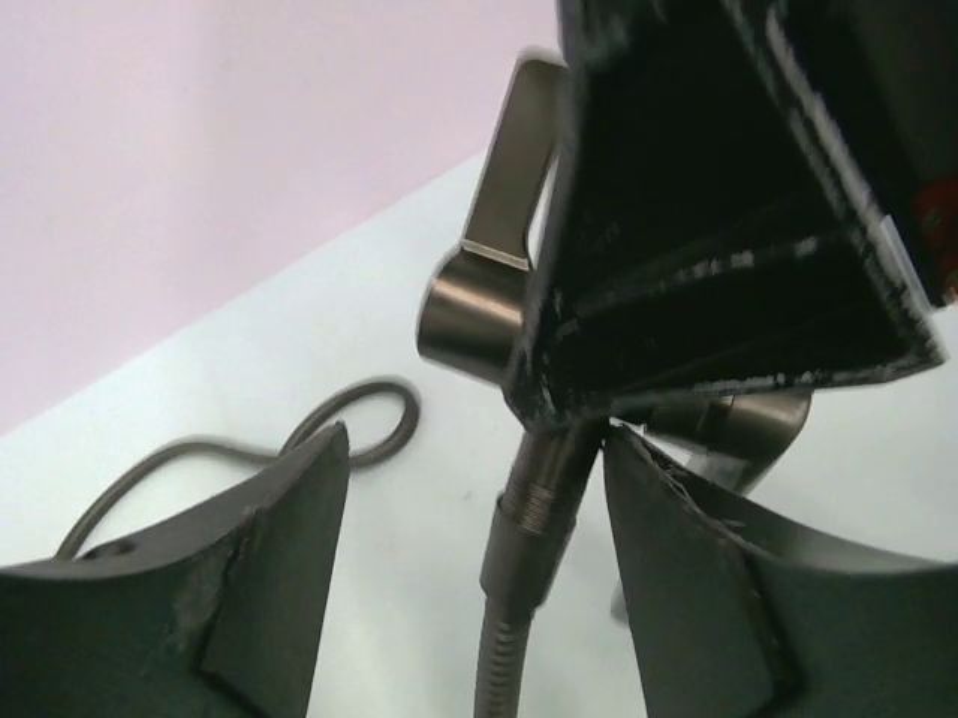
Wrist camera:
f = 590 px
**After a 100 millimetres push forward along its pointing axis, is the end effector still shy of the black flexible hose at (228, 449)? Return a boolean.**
True

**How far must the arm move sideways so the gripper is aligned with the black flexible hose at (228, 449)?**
Left by 224 millimetres.

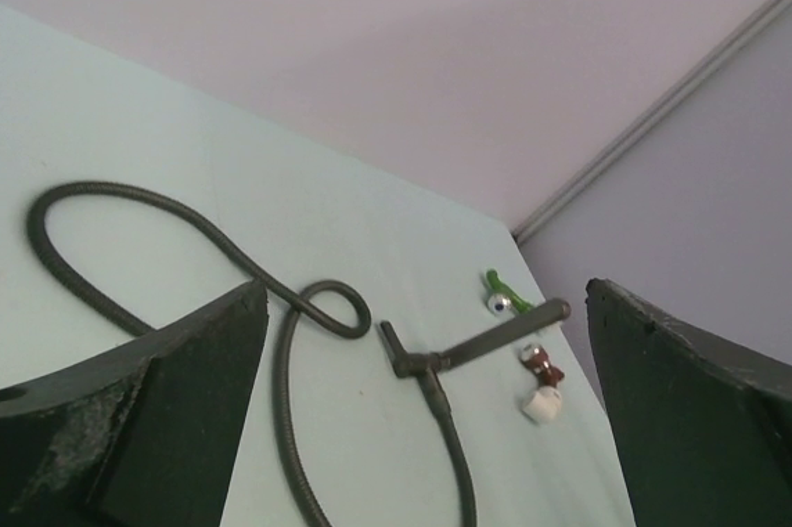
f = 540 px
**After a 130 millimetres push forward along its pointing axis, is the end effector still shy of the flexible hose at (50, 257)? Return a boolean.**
True

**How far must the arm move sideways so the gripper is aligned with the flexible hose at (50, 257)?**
Left by 311 millimetres.

